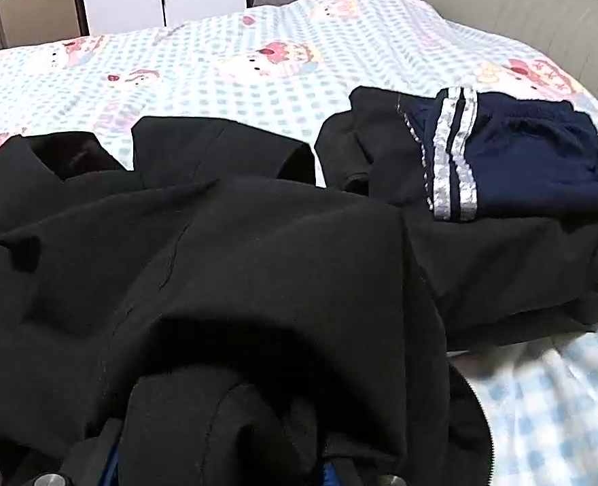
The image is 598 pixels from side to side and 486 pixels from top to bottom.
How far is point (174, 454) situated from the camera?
0.07 metres

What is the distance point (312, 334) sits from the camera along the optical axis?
9.5cm

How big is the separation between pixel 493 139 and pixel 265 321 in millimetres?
241

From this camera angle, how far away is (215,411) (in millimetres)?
83

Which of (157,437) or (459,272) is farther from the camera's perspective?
(459,272)

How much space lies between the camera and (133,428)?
0.258 ft

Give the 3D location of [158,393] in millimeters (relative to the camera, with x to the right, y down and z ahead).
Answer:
(-31, 34, 87)

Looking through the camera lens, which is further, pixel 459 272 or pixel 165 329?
pixel 459 272

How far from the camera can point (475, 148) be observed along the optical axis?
26.0 cm

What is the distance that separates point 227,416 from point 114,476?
28 mm

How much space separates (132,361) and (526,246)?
229mm

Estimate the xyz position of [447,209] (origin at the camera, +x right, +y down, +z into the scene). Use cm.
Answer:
(8.8, -2.2, 23.7)

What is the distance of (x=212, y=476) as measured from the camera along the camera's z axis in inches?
2.85

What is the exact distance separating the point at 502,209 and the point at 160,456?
23.2 cm

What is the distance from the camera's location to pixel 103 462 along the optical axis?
0.239 ft

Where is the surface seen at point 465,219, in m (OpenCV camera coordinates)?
(0.100, -0.016, 0.238)

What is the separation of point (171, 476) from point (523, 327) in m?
0.25

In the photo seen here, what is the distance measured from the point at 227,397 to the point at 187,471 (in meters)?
0.02

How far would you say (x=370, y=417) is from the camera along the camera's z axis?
97mm

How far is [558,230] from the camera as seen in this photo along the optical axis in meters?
0.23
